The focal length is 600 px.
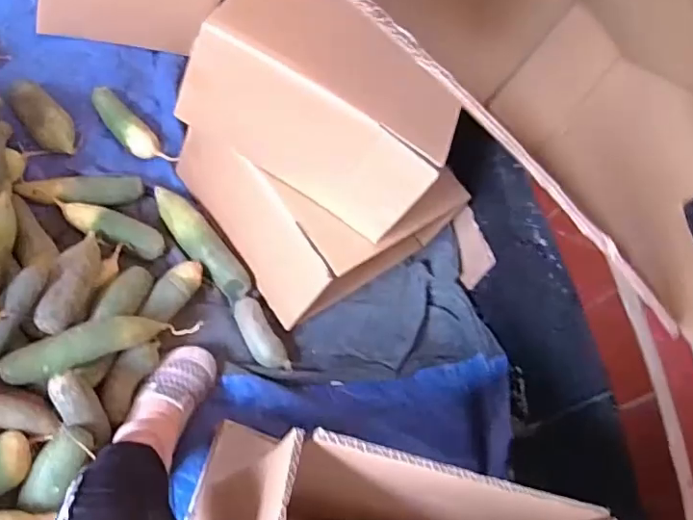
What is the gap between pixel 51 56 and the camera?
3.232 ft

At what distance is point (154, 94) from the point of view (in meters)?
1.037

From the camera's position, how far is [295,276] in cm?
86.9

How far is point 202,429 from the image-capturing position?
2.736ft

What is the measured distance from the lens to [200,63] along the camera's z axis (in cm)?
73.3

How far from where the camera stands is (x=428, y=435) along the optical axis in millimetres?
1013

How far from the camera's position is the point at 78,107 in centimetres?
96.9

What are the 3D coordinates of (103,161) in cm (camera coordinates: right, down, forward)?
(-39.9, -17.1, 92.5)

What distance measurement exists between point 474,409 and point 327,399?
317 millimetres

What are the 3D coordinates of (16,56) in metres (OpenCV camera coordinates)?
(-0.601, -0.403, 0.953)

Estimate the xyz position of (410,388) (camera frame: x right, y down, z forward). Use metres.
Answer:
(0.117, 0.220, 1.021)

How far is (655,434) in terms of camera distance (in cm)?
71.1

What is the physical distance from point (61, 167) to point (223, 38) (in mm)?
403

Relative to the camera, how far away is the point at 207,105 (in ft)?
2.626
